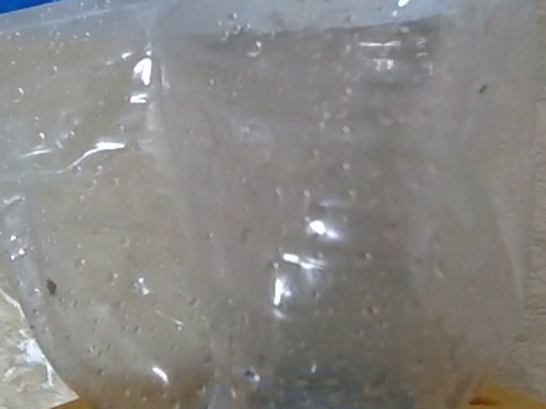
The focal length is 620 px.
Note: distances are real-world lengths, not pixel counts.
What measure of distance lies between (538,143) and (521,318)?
26mm

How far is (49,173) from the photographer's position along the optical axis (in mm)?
57

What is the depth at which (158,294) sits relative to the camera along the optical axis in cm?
5.4

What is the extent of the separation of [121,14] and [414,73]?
0.025 meters

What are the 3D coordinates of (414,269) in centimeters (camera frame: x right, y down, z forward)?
(1.2, 0.6, 5.3)

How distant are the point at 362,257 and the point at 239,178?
1.2 centimetres

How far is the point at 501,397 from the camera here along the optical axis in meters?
0.080

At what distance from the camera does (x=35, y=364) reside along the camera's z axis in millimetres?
110

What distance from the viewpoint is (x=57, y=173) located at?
5.6 cm

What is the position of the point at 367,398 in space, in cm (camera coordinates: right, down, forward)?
(0.8, 1.7, 5.4)

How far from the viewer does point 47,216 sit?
5.7 cm

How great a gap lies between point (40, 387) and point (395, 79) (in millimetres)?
90

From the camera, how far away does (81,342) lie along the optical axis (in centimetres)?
5.7

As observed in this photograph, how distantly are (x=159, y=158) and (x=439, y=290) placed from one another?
2.7 centimetres

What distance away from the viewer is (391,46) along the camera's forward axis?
47 mm

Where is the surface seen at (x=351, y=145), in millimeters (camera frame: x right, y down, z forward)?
(6, -5, 49)

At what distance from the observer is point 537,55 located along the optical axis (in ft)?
0.278

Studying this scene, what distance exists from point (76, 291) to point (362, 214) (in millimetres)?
26
